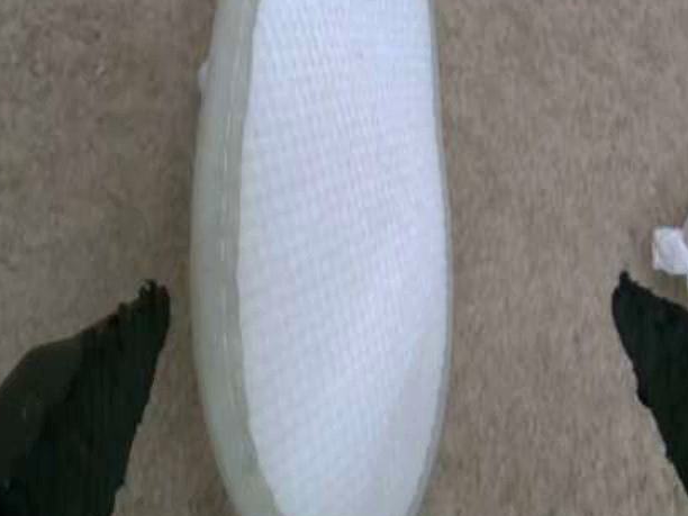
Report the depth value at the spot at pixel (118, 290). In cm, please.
15.7 cm
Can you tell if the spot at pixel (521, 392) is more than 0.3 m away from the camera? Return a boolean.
False
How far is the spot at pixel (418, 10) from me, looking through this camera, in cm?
18.9 cm
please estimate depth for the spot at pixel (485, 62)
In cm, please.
23.1 cm
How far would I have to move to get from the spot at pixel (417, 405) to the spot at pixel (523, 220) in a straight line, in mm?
91 mm
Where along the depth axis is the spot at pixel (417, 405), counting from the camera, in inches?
6.1 in
